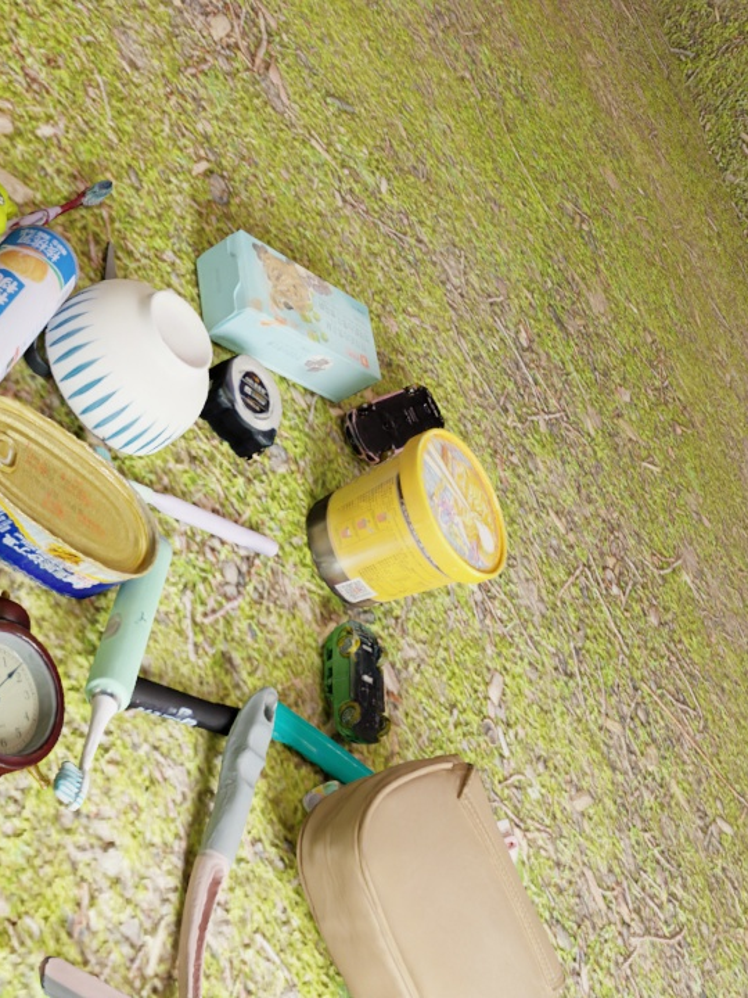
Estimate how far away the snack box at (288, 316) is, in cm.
102.2
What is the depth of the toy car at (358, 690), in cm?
91.2
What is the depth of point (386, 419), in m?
1.090
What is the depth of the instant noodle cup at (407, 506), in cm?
96.6
